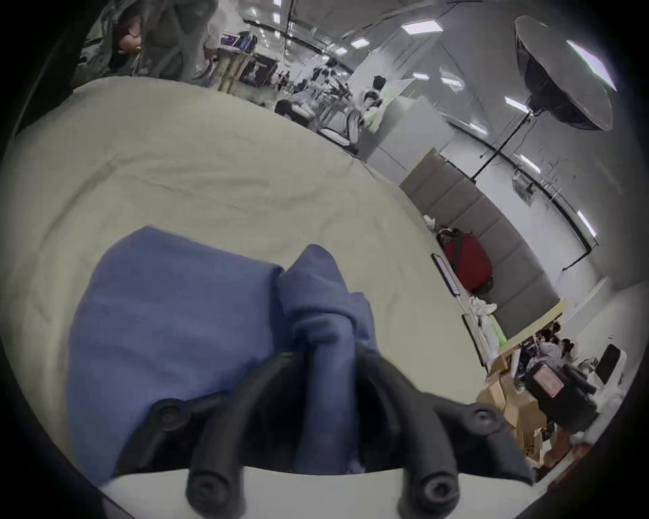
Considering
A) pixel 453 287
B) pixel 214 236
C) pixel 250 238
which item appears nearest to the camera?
pixel 214 236

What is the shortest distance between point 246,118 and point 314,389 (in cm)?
61.4

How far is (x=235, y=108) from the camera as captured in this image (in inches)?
17.41

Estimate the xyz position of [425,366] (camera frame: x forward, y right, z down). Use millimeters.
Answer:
(216, 138, 146)

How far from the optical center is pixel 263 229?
0.20 m

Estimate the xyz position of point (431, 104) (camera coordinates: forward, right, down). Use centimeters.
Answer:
(207.1, 167.1, -245.0)

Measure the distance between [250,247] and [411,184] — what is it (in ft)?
3.93

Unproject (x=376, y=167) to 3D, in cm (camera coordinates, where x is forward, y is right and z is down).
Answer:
(297.2, 86.7, -157.5)

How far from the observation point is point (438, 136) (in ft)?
8.11

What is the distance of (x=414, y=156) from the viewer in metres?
2.79

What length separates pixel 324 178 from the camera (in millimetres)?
409

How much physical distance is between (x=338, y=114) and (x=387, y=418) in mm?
3945

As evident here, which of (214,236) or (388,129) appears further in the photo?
(388,129)

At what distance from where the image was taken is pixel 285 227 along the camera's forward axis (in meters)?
0.22

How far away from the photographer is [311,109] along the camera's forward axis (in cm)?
291.9

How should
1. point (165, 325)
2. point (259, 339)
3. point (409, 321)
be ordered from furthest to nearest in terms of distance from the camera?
point (409, 321), point (259, 339), point (165, 325)

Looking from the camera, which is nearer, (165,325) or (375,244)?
(165,325)

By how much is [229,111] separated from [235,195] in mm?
427

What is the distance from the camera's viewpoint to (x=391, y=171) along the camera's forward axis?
3012 millimetres

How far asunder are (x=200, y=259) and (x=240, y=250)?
0.140 ft

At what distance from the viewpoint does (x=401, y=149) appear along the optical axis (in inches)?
106.43

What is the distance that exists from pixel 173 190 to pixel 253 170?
13.7 centimetres

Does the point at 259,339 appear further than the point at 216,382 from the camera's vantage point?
Yes
